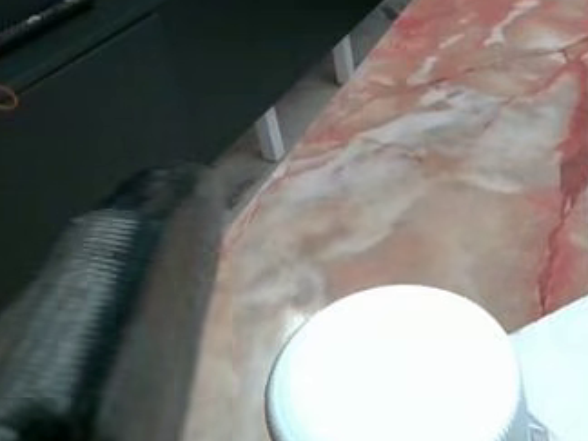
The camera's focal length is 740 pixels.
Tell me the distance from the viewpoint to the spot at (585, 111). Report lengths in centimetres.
Maybe 36.4 centimetres.
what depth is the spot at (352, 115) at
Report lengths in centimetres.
41.5 centimetres or so.
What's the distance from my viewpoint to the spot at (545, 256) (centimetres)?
Depth: 28.9 centimetres.
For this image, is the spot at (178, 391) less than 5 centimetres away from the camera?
no
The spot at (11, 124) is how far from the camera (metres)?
The depth is 0.955 metres.
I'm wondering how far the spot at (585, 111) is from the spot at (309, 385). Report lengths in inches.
The distance is about 12.7 inches.
